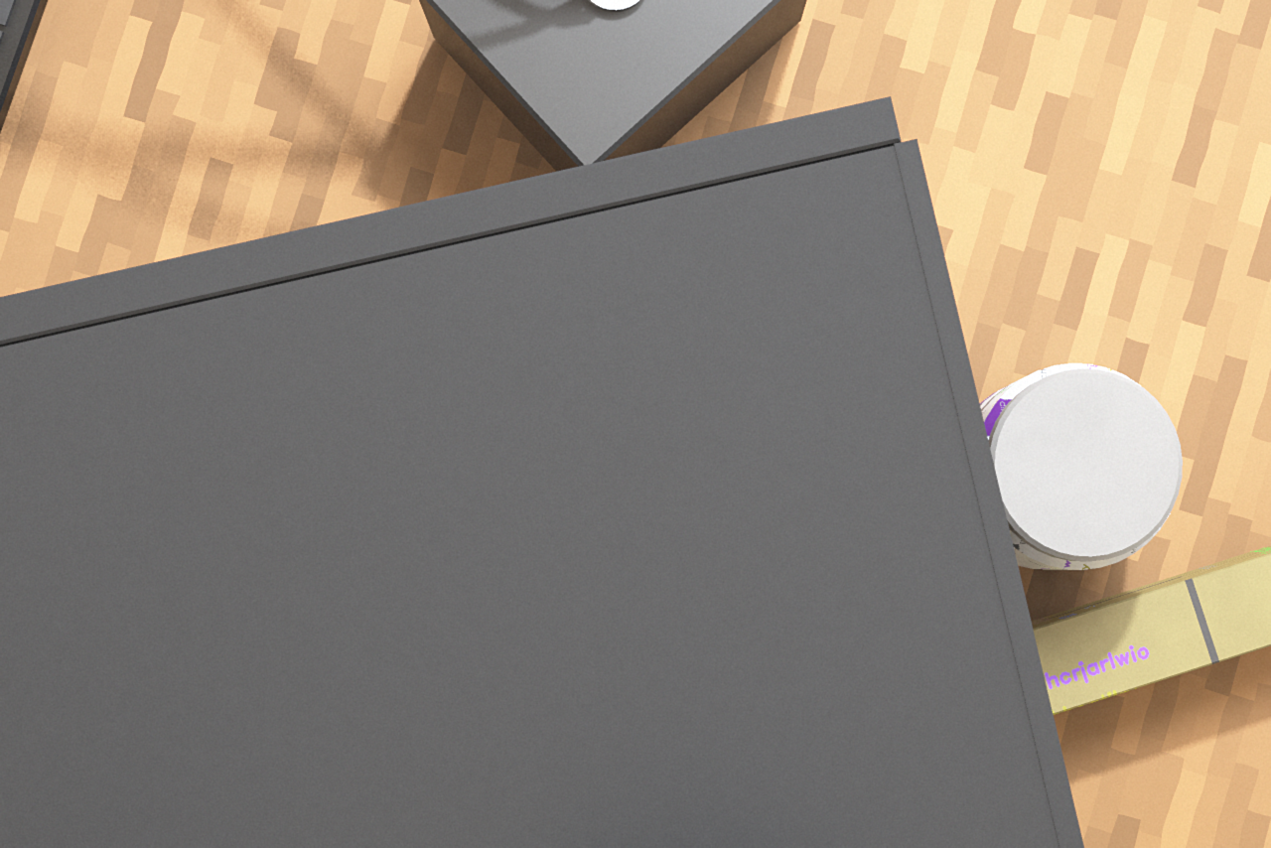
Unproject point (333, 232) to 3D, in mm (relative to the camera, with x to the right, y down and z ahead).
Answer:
(-91, -57, 709)

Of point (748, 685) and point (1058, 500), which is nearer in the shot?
point (748, 685)

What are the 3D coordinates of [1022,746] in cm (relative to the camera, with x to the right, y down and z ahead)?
(11.4, 9.5, 69.9)

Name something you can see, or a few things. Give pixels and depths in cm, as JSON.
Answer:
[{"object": "jar", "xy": [1081, 466], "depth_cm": 94.0}]

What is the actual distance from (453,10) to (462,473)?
0.315m

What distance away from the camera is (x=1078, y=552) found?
0.937 meters

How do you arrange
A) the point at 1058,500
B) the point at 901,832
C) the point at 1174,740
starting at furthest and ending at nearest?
1. the point at 1174,740
2. the point at 1058,500
3. the point at 901,832

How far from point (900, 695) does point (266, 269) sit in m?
0.227

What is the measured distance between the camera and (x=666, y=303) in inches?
27.84

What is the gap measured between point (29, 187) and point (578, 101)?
10.50 inches

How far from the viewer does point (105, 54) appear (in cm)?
105.8

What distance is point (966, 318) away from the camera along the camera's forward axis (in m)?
1.050

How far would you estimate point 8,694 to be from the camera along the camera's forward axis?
701 millimetres

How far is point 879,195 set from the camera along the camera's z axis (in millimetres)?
709

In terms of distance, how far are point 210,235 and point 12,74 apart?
0.111 m

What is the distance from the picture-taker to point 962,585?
0.702 meters

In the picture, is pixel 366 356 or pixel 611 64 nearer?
pixel 366 356

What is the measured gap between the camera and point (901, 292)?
70.7 centimetres
